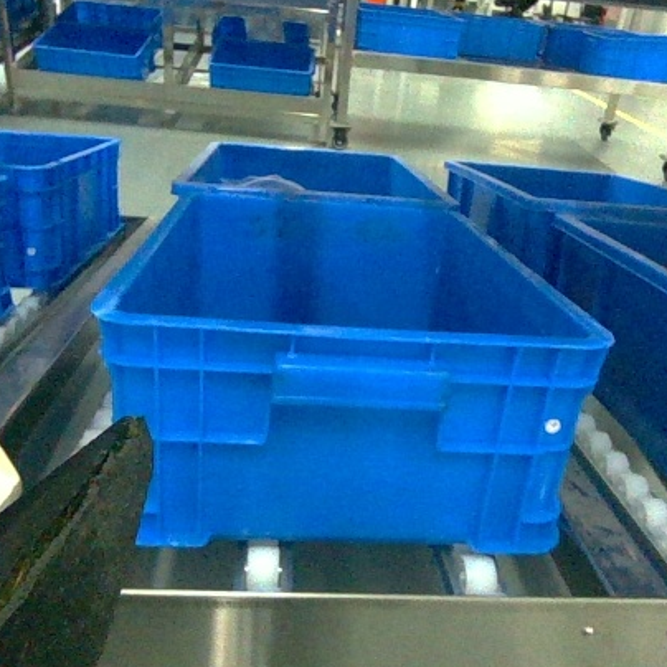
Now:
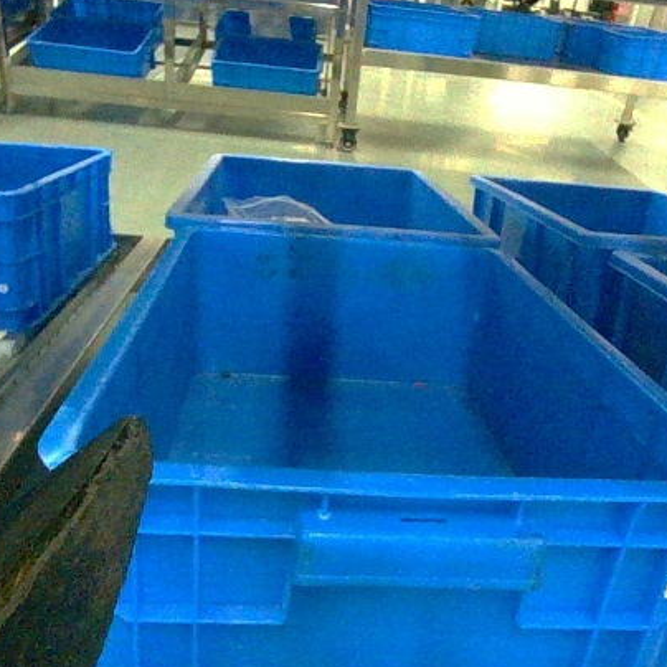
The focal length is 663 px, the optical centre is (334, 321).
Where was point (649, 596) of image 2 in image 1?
[535, 429]
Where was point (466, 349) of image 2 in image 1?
[430, 298]
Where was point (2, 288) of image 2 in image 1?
[30, 251]
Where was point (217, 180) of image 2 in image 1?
[215, 161]
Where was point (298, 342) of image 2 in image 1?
[285, 293]
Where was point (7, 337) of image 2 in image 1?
[34, 294]
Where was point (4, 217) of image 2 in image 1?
[33, 188]
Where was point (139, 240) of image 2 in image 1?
[144, 221]
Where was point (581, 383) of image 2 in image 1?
[508, 302]
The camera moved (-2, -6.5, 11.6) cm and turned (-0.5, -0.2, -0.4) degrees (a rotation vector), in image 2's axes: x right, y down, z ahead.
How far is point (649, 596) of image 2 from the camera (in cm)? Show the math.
Same point in image 1: (535, 429)
Lens distortion: small
With the camera's turn undone = (535, 429) rotated by (0.5, 0.2, 0.4) degrees = (537, 425)
Shift in y = 425 - 596 = -171 px
Pixels from centre = 425 - 321 = 104 px
Depth = (focal length * move down - pixels from centre * move ahead) / shift = (663 * (-6.5) - 104 * 11.6) / (-171) = (-4309.5 - 1206.4) / (-171) = -5515.9 / (-171) = 32.3 cm
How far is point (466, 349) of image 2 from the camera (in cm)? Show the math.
Same point in image 1: (430, 298)
Lens distortion: small
With the camera's turn undone = (430, 298) rotated by (0.5, 0.2, 0.4) degrees = (433, 293)
Shift in y = 293 - 349 = -56 px
Pixels from centre = 293 - 321 = -28 px
Depth = (focal length * move down - pixels from centre * move ahead) / shift = (663 * (-6.5) - (-28) * 11.6) / (-56) = (-4309.5 - (-324.8)) / (-56) = -3984.7 / (-56) = 71.2 cm
